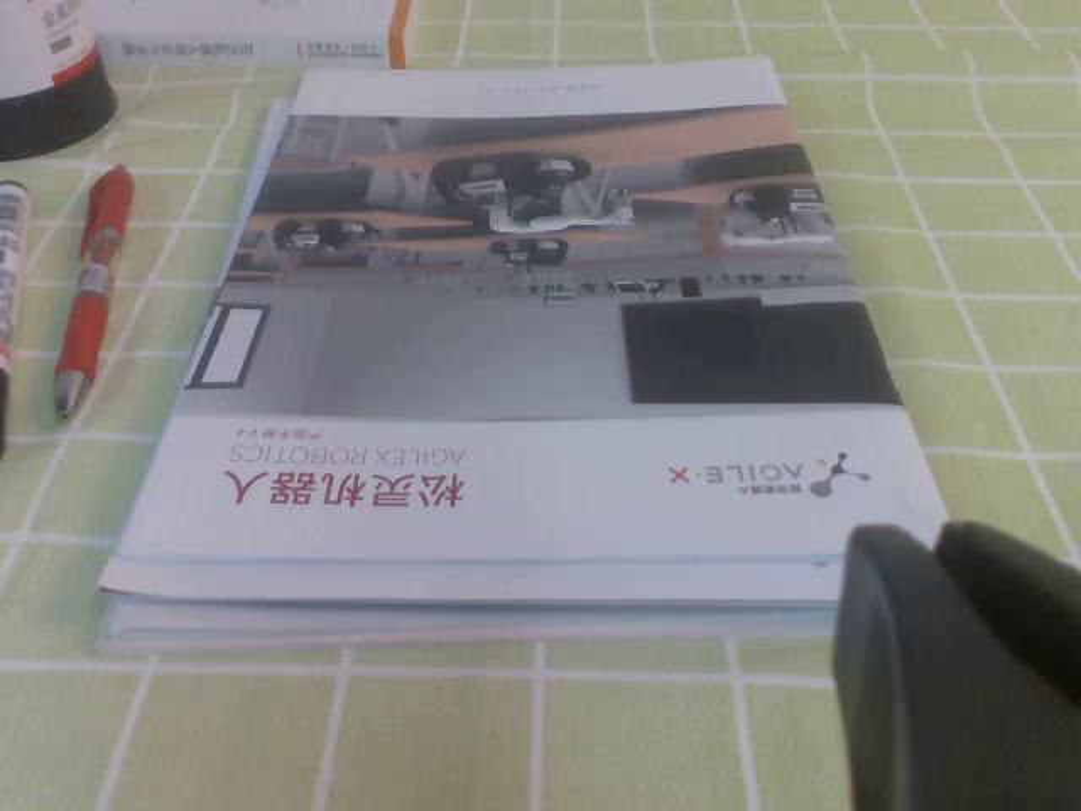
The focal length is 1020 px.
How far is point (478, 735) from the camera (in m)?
0.235
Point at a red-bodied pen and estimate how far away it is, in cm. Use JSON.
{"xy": [114, 190], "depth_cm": 39.5}
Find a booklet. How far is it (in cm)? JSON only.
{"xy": [537, 353], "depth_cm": 31.7}
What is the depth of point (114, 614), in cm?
26.0
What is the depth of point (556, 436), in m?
0.291
